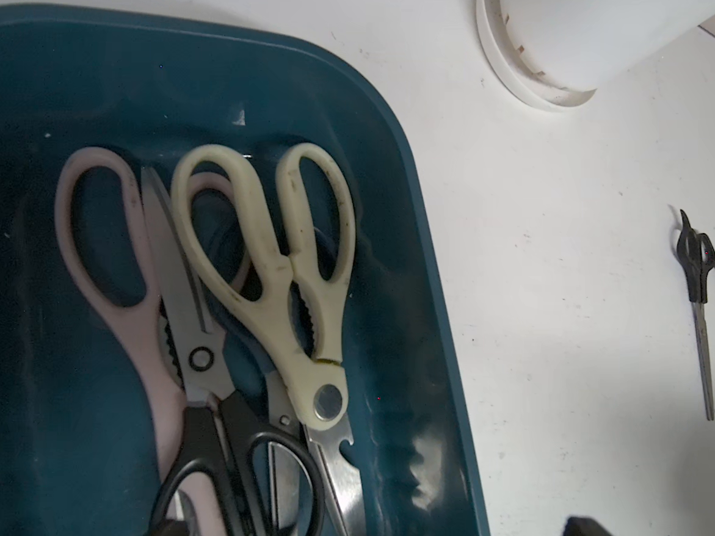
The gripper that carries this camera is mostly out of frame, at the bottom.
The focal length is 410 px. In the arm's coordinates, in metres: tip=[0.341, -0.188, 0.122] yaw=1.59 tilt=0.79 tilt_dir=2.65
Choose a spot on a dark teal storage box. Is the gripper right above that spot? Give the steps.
Dark teal storage box: at (8, 469)
Going straight down, the gripper lands at: (281, 468)
Error right in the picture ≈ -0.095 m
Error up in the picture ≈ 0.007 m
Picture right, in the arm's axes = (cos(yaw), sin(yaw)) = (cos(1.59), sin(1.59)) = (-0.019, 1.000)
Picture up, in the arm's axes = (-sin(yaw), cos(yaw)) = (-1.000, -0.019)
Move = error right × picture right + error up × picture up = -0.095 × (-0.019, 1.000) + 0.007 × (-1.000, -0.019) = (-0.005, -0.095) m
Goal = tip + move = (0.341, -0.188) + (-0.005, -0.095) = (0.336, -0.283) m
Length of the move = √((-0.005)² + (-0.095)²) = 0.095 m
Lined up (within 0.02 m)? 0.095 ≥ 0.02, so no
